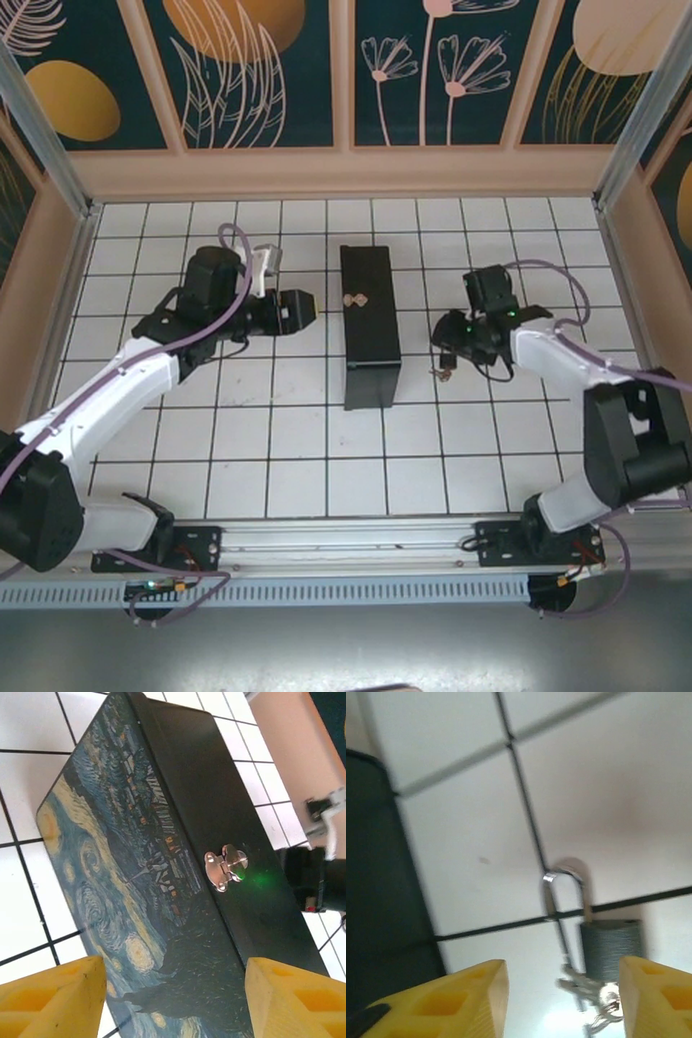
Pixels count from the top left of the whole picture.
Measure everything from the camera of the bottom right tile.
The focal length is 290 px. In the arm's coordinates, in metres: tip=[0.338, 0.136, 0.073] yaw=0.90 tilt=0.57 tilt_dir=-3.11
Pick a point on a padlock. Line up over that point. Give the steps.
Padlock: at (611, 948)
Spot straight below the gripper: (598, 935)
Gap right in the image ~ 0.006 m
Gap up in the image ~ -0.006 m
Image right, in the arm's axes = (cos(yaw), sin(yaw)) = (cos(0.90), sin(0.90)) = (0.622, 0.783)
Image up, in the arm's axes = (-sin(yaw), cos(yaw)) = (-0.783, 0.622)
Move = gap right * image right + gap up * image up = 0.006 * (0.622, 0.783) + (-0.006) * (-0.783, 0.622) = (0.008, 0.001) m
Target = tip + move = (0.338, 0.136) + (0.008, 0.001) = (0.346, 0.137) m
Distance to move = sqrt(0.008**2 + 0.001**2) = 0.008 m
Lined up before moving (within 0.02 m)? 0.008 < 0.02, so yes
